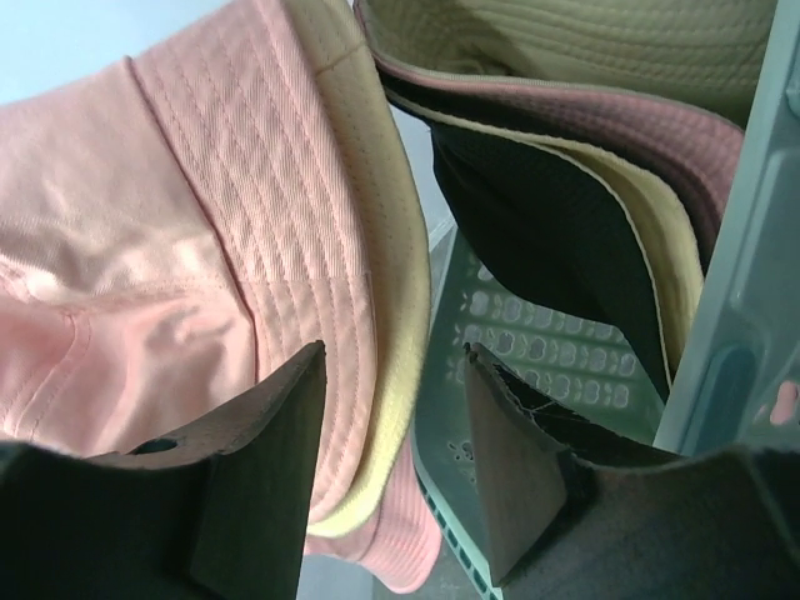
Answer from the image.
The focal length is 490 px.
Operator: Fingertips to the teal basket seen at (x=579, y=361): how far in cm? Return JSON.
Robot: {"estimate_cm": 20.5}
